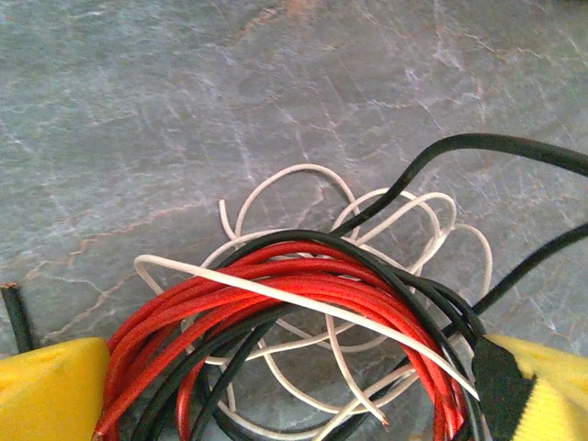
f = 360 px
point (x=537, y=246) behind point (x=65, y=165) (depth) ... 50 millimetres
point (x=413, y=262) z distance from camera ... 136 millimetres
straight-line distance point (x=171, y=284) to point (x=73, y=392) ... 38 millimetres
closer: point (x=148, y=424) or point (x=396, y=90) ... point (x=148, y=424)
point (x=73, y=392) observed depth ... 78 millimetres
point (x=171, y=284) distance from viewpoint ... 110 millimetres
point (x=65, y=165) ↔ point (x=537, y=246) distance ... 183 millimetres
